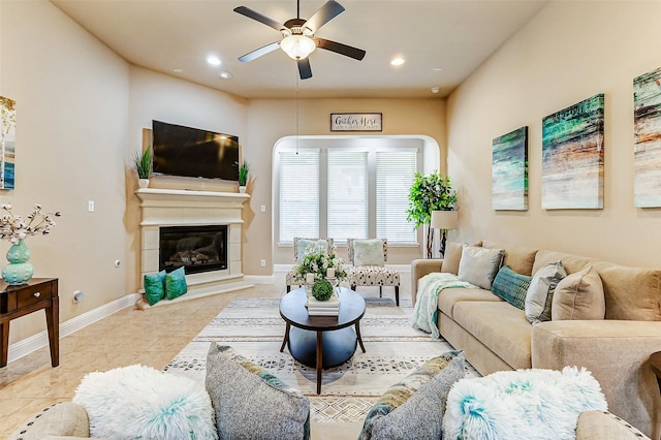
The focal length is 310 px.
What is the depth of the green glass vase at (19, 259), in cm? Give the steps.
Endpoints: (18, 239), (18, 285)
Actual size ≈ 35.1 cm
Size in pixels = 285 - 239 = 46 px
Distance from the camera = focal length · actual size / size in pixels = 310 · 35.1 / 46 = 236.5 cm
